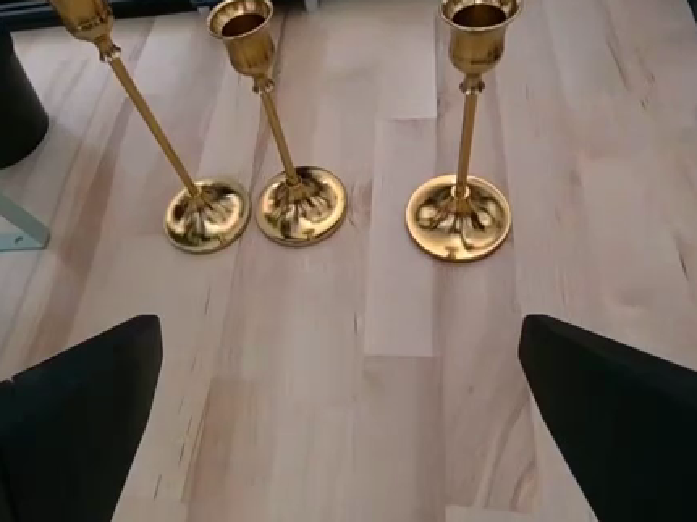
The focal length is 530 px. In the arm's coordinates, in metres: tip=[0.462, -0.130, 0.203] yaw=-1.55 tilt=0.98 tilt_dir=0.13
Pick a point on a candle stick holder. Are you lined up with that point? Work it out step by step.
Candle stick holder: pixel (458, 209)
Going straight down, the gripper lands at: (381, 511)
Error right in the image ≈ 0.065 m
Error up in the image ≈ 0.168 m
Image right, in the arm's axes = (cos(yaw), sin(yaw)) = (cos(-1.55), sin(-1.55)) = (0.021, -1.000)
Image up, in the arm's axes = (-sin(yaw), cos(yaw)) = (1.000, 0.021)
Move = error right * image right + error up * image up = 0.065 * (0.021, -1.000) + 0.168 * (1.000, 0.021) = (0.169, -0.061) m
Goal = tip + move = (0.462, -0.130) + (0.169, -0.061) = (0.631, -0.191) m
Distance to move = sqrt(0.169^2 + (-0.061)^2) = 0.180 m
Lined up (within 0.02 m)? 0.180 >= 0.02, so no
